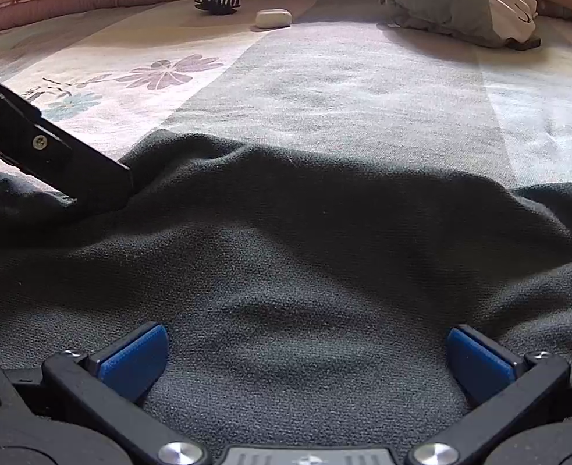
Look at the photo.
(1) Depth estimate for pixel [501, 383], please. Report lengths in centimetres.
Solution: 9 cm
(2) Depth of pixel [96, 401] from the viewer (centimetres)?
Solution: 7 cm
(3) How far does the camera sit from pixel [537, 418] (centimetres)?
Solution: 7 cm
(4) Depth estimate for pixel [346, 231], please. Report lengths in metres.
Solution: 0.17 m
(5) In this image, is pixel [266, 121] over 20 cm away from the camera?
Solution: yes
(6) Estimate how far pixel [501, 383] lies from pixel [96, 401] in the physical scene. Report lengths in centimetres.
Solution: 9 cm
